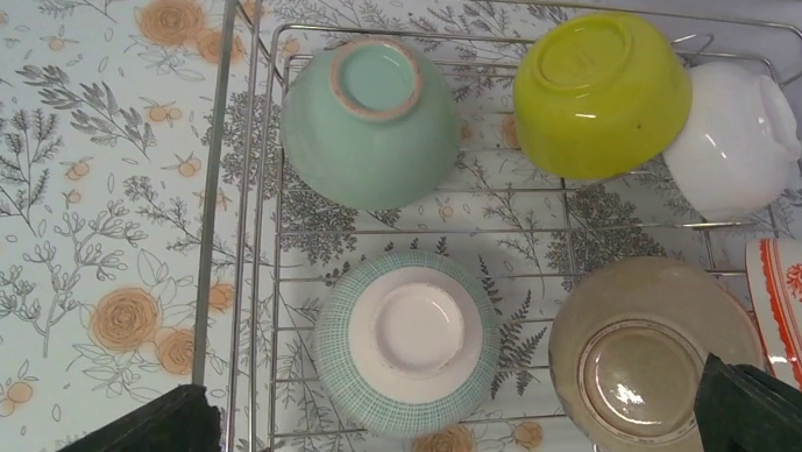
(1) My camera shows the mint green bowl near column 397, row 417; should I move up or down in this frame to point straight at it?
Solution: down
(2) Is 100 millimeters more than the distance from the fingertips to the white bowl near column 732, row 153?
Solution: no
(3) What depth does the camera see the mint green bowl near column 397, row 417 at? Give it in mm.
Solution: 261 millimeters
